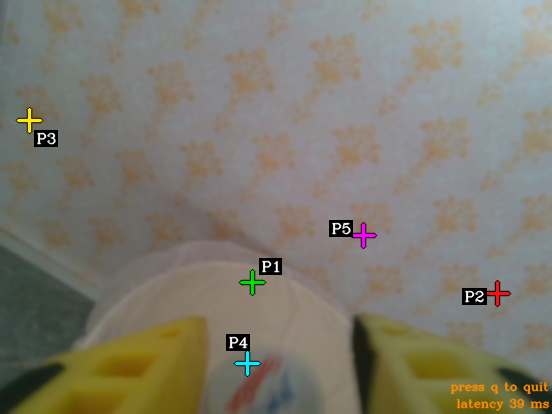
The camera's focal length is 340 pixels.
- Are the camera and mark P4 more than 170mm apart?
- Yes.
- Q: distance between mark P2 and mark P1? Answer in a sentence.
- distance from mark P2 to mark P1 is roughly 329mm
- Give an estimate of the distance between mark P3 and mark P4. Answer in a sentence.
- Mark P3 and mark P4 are 416mm apart.
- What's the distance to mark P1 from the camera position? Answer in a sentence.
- The photo places mark P1 at a depth of 311mm.
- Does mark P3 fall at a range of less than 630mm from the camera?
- Yes.
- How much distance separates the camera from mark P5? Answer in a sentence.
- The distance from the camera to mark P5 is 428mm.
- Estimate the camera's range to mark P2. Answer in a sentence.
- Measured from the camera, mark P2 is 428mm away.
